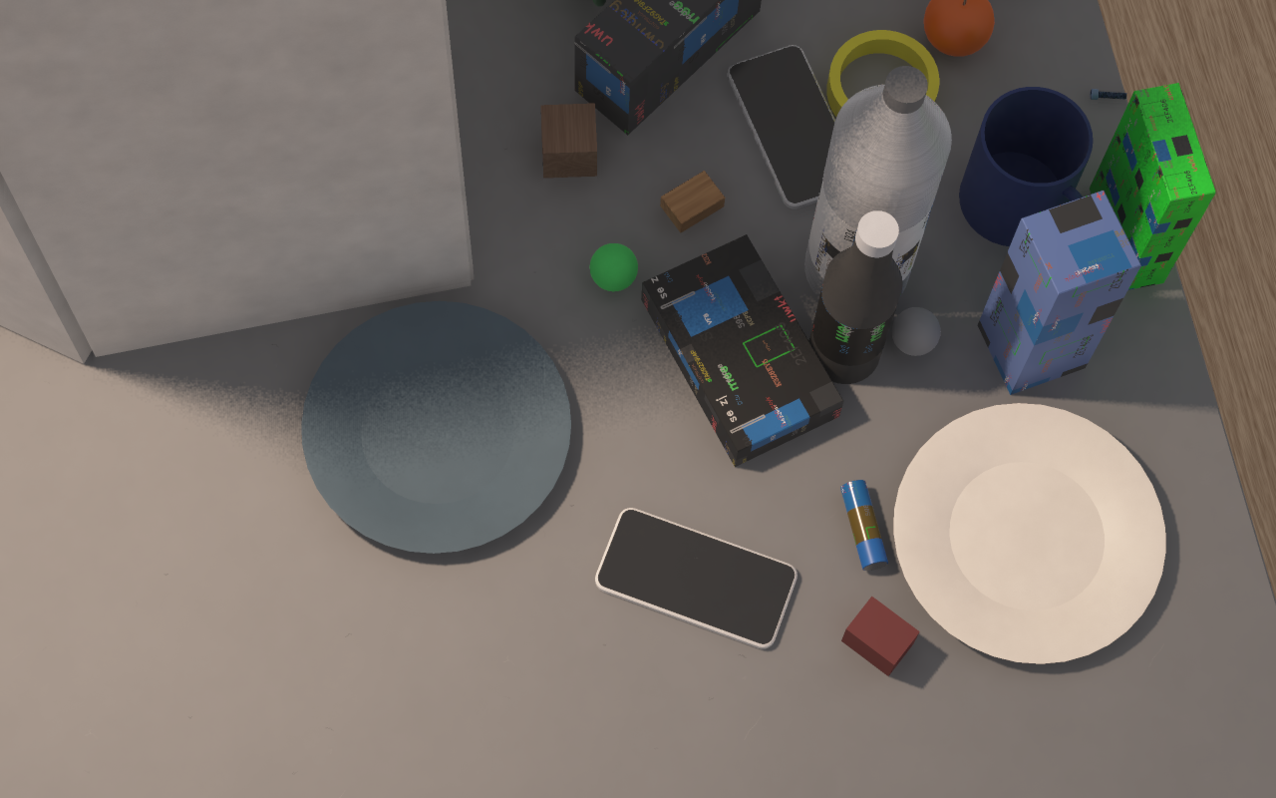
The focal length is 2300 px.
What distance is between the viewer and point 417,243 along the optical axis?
181.2 centimetres

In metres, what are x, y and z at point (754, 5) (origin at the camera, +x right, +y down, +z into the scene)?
(0.100, -0.339, 1.985)

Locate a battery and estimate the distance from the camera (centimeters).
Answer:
(863, 525), 181.8 centimeters

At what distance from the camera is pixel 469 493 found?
1.837 m

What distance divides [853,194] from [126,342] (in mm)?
604

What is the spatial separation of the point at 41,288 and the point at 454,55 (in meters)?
0.440

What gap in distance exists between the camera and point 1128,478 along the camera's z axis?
184.5cm

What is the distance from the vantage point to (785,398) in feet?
6.030

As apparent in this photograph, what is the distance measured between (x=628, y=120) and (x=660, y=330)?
0.186 meters

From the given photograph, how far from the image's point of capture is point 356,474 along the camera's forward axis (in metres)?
1.835

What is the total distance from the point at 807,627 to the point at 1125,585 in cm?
25.4

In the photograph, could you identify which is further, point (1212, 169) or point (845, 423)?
point (1212, 169)

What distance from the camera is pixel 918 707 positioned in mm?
1786

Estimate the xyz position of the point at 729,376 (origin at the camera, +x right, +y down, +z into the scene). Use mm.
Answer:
(73, -18, 1844)

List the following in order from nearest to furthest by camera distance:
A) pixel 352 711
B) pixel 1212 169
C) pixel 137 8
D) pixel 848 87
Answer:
1. pixel 137 8
2. pixel 352 711
3. pixel 848 87
4. pixel 1212 169

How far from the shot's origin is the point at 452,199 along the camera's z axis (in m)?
1.753

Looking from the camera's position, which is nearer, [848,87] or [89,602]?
[89,602]

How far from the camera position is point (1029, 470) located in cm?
185.6

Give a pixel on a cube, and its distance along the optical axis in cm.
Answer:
(569, 140), 190.8 cm
